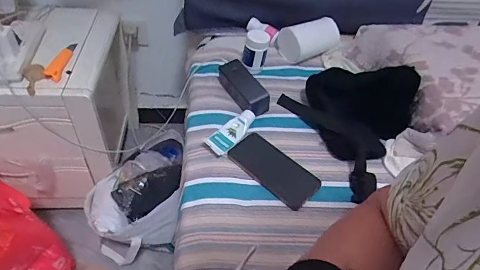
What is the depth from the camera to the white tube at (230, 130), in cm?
69.4
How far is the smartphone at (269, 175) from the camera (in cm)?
64.1
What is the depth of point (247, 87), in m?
0.74
